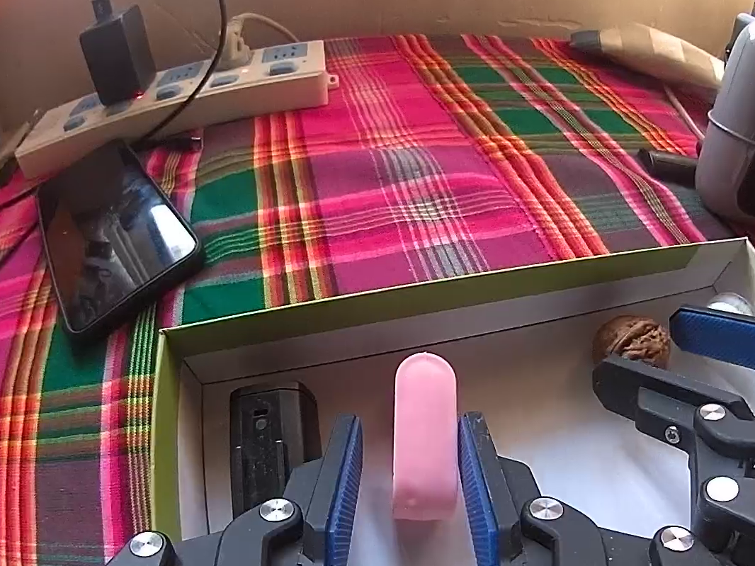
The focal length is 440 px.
To shift a zoomed-in viewing window from the black phone over to the white power strip, would the window move right or left? -> right
From the camera's view, is the claim 'the black phone is not left of the white power strip' mistaken? -> yes
